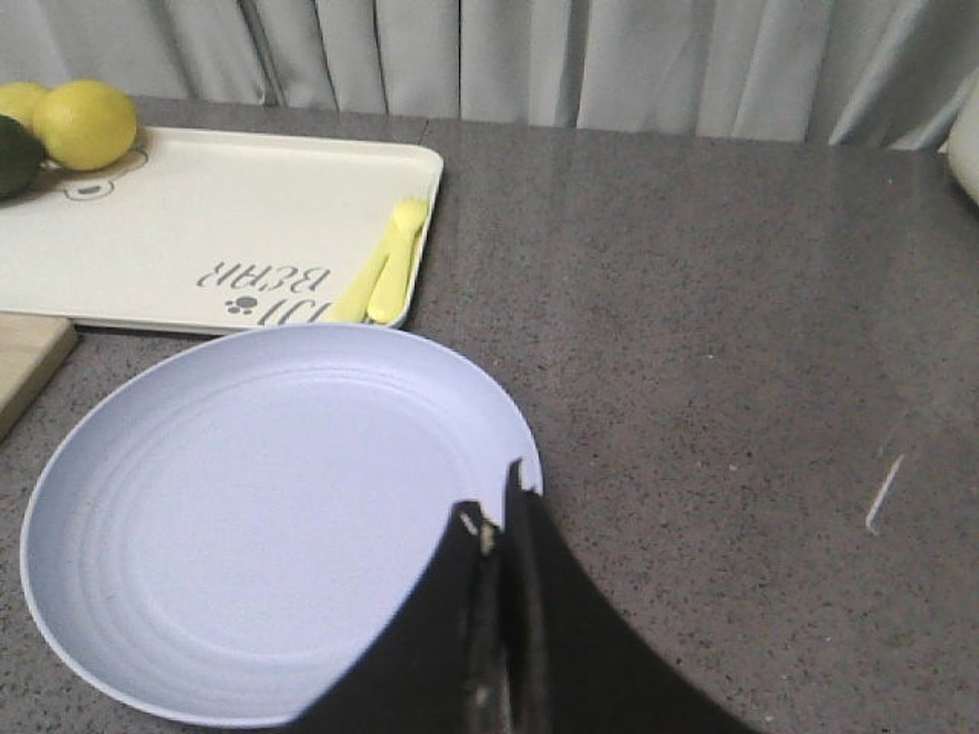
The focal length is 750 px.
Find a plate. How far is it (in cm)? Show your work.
Location: (236, 520)
Edge pixels: (77, 673), (430, 343)
Size in pixels = √((430 − 77)² + (673 − 343)²) = 483 px
True size ≈ 22.1 cm
Distance from the camera = focal length × true size / size in pixels = 750 × 22.1 / 483 = 34.3 cm
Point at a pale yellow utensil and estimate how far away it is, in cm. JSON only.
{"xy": [386, 305], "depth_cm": 48.3}
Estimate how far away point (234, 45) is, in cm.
69.7
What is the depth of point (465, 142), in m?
0.686
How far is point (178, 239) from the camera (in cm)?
54.4
